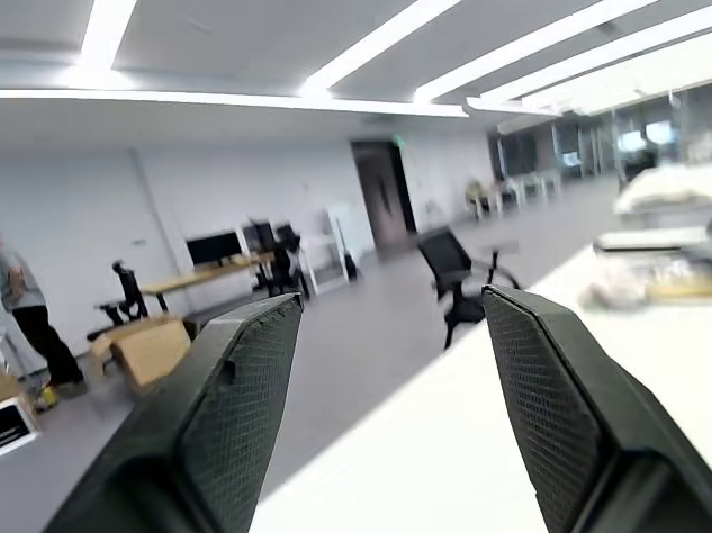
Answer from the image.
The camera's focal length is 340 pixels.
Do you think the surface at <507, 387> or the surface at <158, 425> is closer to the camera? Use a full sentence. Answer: Of the surface at <507, 387> and the surface at <158, 425>, nearest the camera position is the surface at <158, 425>.
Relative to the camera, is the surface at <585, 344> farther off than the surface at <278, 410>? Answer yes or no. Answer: No.
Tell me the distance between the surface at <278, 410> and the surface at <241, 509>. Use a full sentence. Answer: The straight-line distance between the surface at <278, 410> and the surface at <241, 509> is 2 cm.
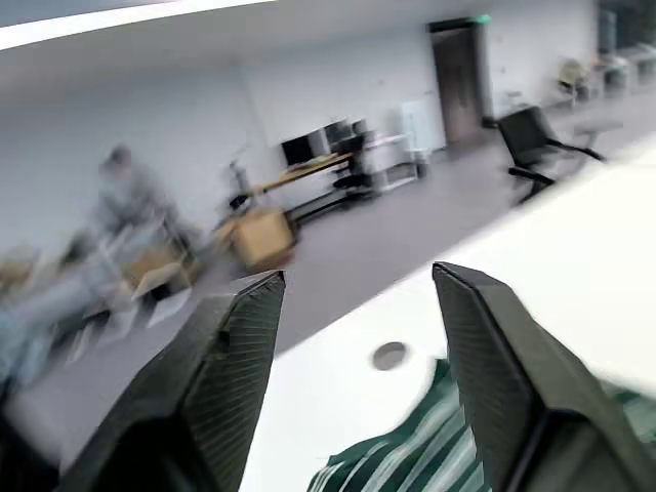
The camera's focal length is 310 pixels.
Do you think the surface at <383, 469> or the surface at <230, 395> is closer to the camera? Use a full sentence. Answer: Of the surface at <383, 469> and the surface at <230, 395>, nearest the camera position is the surface at <230, 395>.
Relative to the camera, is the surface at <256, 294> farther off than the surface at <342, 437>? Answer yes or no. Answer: No.
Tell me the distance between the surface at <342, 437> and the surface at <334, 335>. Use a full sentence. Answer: The straight-line distance between the surface at <342, 437> and the surface at <334, 335> is 18 cm.
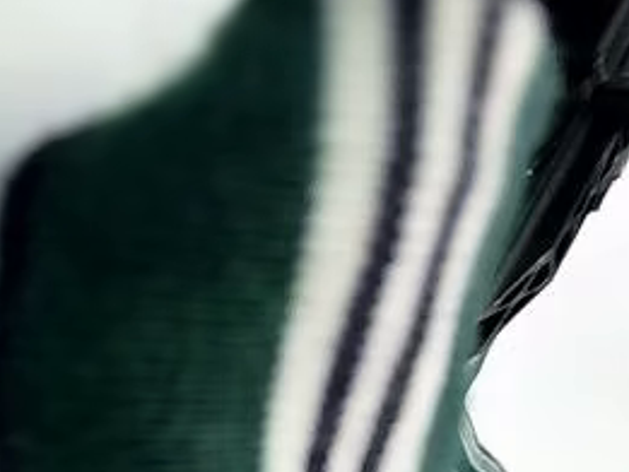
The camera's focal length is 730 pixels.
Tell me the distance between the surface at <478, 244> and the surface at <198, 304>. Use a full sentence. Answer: The straight-line distance between the surface at <478, 244> and the surface at <198, 304> is 3 cm.
